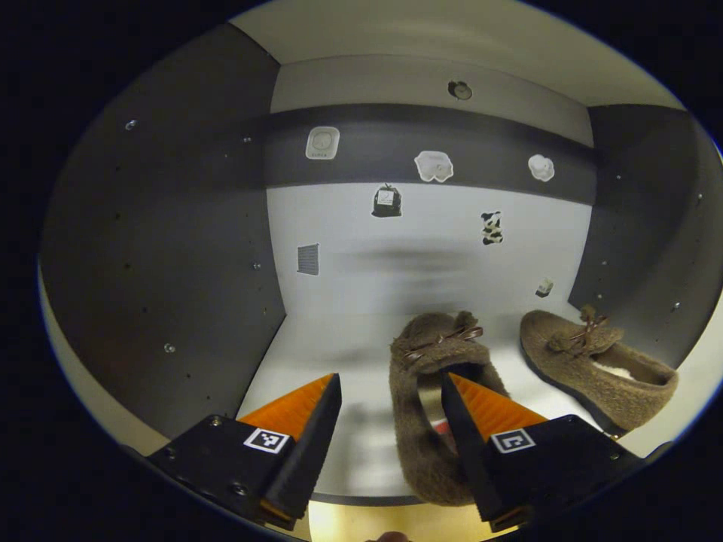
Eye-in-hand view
Input: How much further away from here is the point at <449, 277> than the point at <239, 196>?
Options: 4.8 cm | 10.6 cm
Output: 10.6 cm
Input: Depth-wise, which is further back, the point at <248, 382> or the point at <404, 269>?
Options: the point at <404, 269> | the point at <248, 382>
Output: the point at <404, 269>
Input: what is distance between the point at <252, 239> and the point at <248, 382>
Options: 41.5 cm | 26.7 cm | 17.2 cm | 64.6 cm
Output: 17.2 cm
Input: Does the camera see the point at <263, 418> at a greater distance than the point at <252, 239>?
Options: Yes | No
Output: No
Input: I'd like the distance from the camera to the point at <288, 388>.
Options: 45.1 cm | 21.6 cm
Output: 21.6 cm
